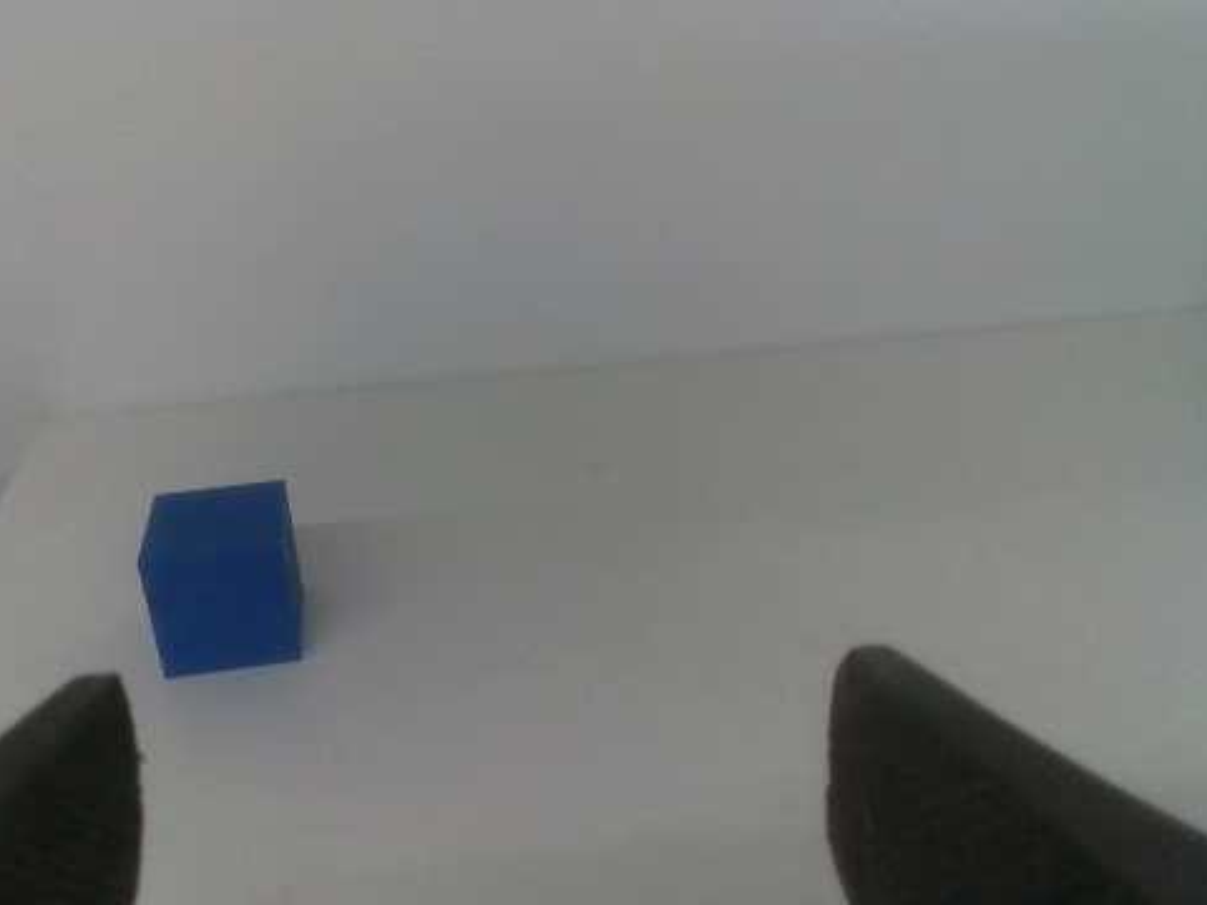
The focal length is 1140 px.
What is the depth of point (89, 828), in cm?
10.4
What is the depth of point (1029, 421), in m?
0.545
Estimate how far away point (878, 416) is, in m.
0.565
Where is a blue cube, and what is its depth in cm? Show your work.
Pixel: (222, 581)
Edge pixels: (208, 490), (233, 669)
Size in the image = √((233 − 208)² + (669 − 490)²) = 181 px
True size ≈ 6.8 cm
Distance from the camera = focal length × true size / size in the image = 1140 × 6.8 / 181 = 42.8 cm
